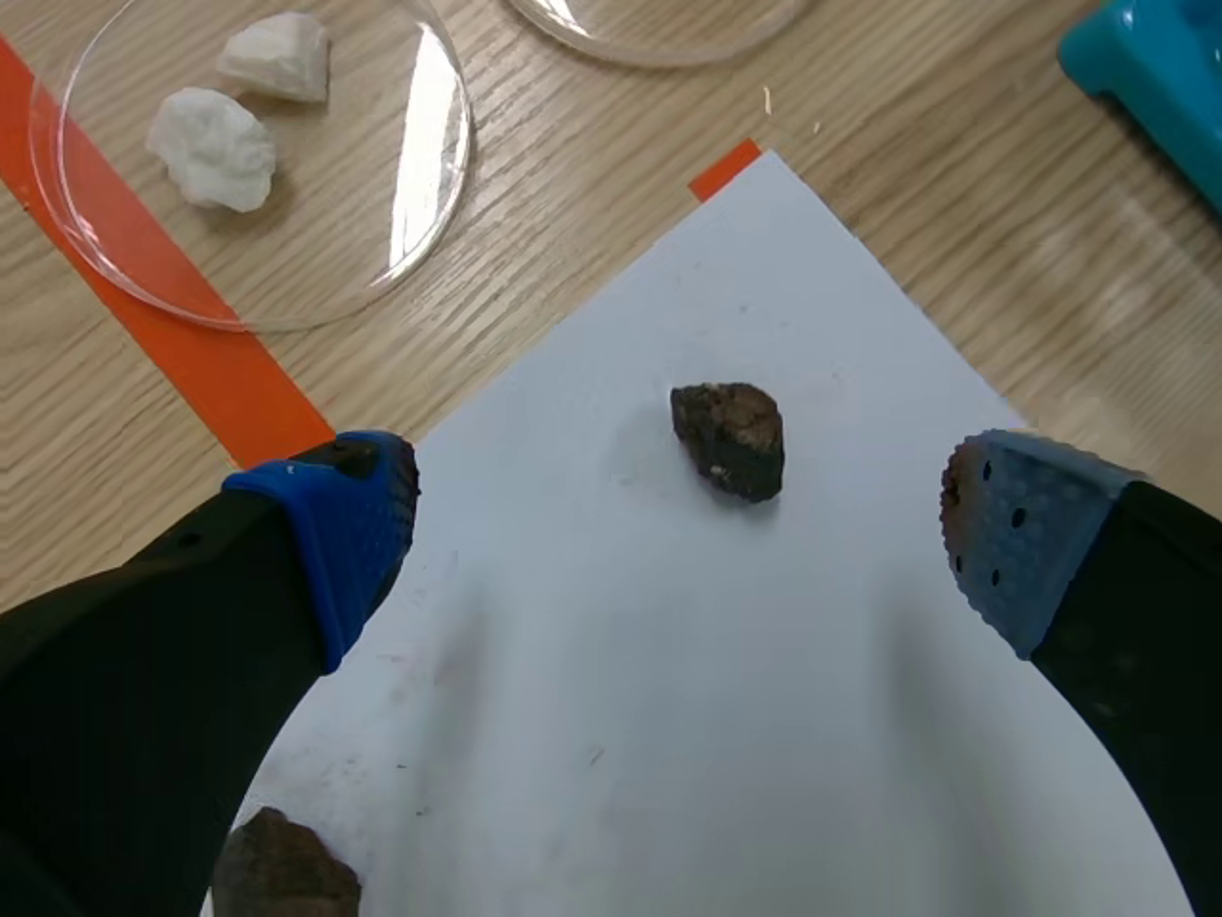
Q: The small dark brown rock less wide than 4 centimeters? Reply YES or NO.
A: YES
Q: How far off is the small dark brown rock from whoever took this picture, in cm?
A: approximately 14.5 centimeters
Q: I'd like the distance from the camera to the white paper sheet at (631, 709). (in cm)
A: approximately 15.7 centimeters
